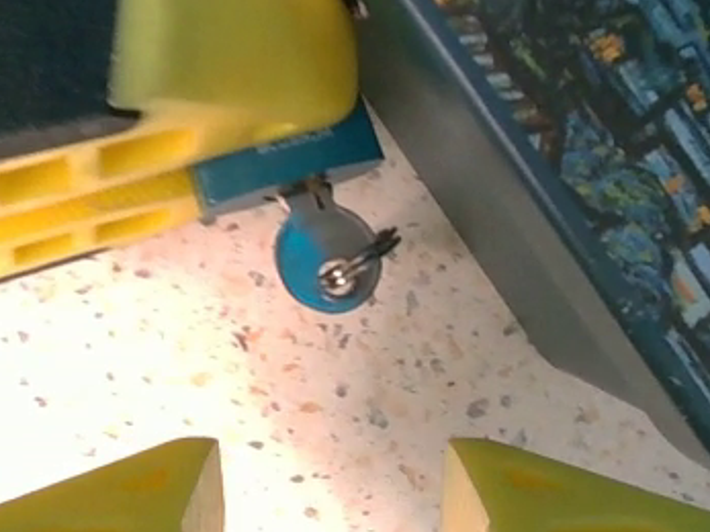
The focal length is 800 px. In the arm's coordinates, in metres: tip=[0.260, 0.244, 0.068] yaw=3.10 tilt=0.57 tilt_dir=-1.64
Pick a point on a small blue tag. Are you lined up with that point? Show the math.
Small blue tag: pixel (328, 258)
Spot straight below the gripper: (325, 398)
Gap right in the picture ≈ 0.001 m
Gap up in the picture ≈ 0.026 m
Picture right, in the arm's axes = (cos(yaw), sin(yaw)) = (cos(3.10), sin(3.10)) = (-0.999, 0.042)
Picture up, in the arm's axes = (-sin(yaw), cos(yaw)) = (-0.042, -0.999)
Move = gap right · picture right + gap up · picture up = 0.001 · (-0.999, 0.042) + 0.026 · (-0.042, -0.999) = (-0.002, -0.026) m
New position = tip + move = (0.260, 0.244) + (-0.002, -0.026) = (0.258, 0.218) m
Length of the move = √((-0.002)² + (-0.026)²) = 0.026 m
Lined up (within 0.02 m)? 0.026 ≥ 0.02, so no
